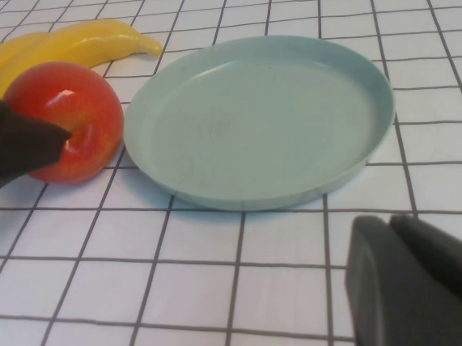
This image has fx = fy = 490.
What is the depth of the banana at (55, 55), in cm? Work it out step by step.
Real size: about 13.1 cm
Edge pixels: (0, 70), (139, 33)
Size in the image = sqrt((139 - 0)^2 + (70 - 33)^2) = 144 px
Depth = focal length * real size / size in the image = 490 * 13.1 / 144 = 44.6 cm
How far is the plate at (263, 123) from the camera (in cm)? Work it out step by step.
Real size: about 18.7 cm
Edge pixels: (125, 140), (394, 106)
Size in the image = sqrt((394 - 125)^2 + (140 - 106)^2) = 271 px
Depth = focal length * real size / size in the image = 490 * 18.7 / 271 = 33.8 cm
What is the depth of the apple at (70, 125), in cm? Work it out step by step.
Real size: about 8.3 cm
Edge pixels: (47, 62), (89, 178)
Size in the image = sqrt((89 - 47)^2 + (178 - 62)^2) = 123 px
Depth = focal length * real size / size in the image = 490 * 8.3 / 123 = 33.1 cm
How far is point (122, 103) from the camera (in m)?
0.429
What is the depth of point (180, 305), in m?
0.266
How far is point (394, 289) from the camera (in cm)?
6.8
